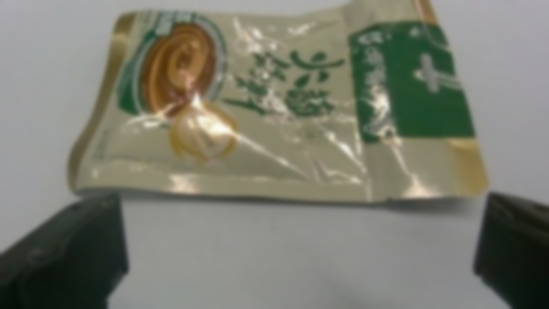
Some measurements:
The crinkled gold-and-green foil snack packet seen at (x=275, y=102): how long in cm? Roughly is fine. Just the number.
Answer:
18
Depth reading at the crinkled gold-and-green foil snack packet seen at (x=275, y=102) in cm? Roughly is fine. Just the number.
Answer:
17
